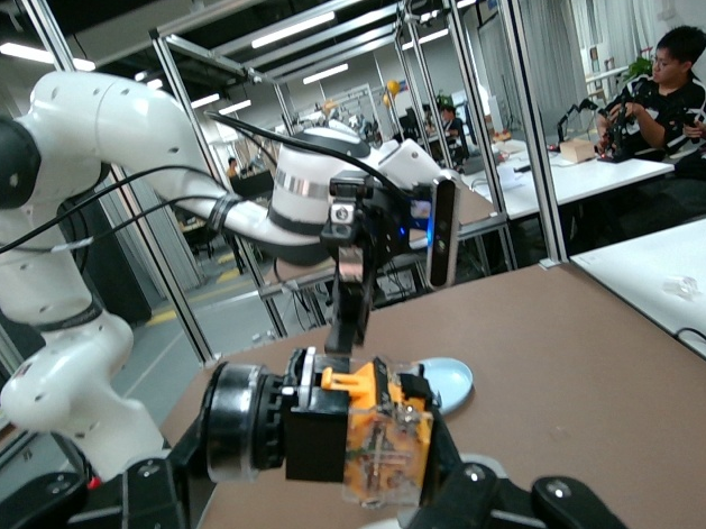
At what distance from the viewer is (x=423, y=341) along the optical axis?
3.668 ft

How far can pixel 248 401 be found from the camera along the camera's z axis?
0.418 ft

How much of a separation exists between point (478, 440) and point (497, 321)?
408 millimetres

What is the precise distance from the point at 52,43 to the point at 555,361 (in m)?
1.487

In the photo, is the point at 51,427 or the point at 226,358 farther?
the point at 226,358

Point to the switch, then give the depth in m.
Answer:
[375, 432], 0.123 m

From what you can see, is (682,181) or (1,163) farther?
(682,181)

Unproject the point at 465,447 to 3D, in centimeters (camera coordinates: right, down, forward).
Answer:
(19.3, 31.5, 74.2)

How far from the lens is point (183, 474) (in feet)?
0.383

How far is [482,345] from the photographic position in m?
1.015

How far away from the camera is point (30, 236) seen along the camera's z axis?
0.587 meters

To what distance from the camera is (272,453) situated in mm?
127

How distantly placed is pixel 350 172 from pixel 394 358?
2.504 feet

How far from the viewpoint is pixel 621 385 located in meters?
0.755

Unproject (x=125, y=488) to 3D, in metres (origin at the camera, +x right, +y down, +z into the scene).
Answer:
(-0.056, 0.055, 0.106)

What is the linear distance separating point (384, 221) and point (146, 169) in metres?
0.331

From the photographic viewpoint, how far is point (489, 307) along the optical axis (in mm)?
1171

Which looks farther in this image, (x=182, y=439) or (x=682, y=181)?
(x=682, y=181)
